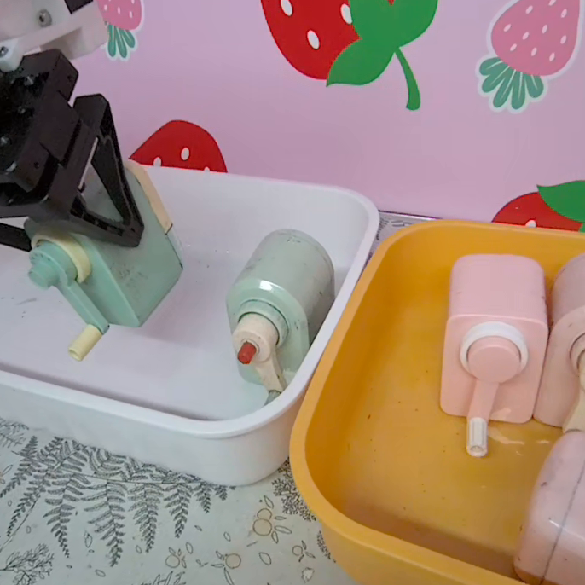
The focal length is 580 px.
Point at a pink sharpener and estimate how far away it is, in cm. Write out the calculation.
Position in the image: (498, 286)
Edges: (483, 455), (504, 255)
Size in the image = sqrt((504 - 483)^2 + (455 - 255)^2) = 201 px
Physical size ≈ 11.0 cm
Distance from the camera = focal length * physical size / size in the image = 580 * 11.0 / 201 = 31.7 cm
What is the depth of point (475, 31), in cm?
47.2
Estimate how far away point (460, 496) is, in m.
0.325
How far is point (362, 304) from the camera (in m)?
0.355
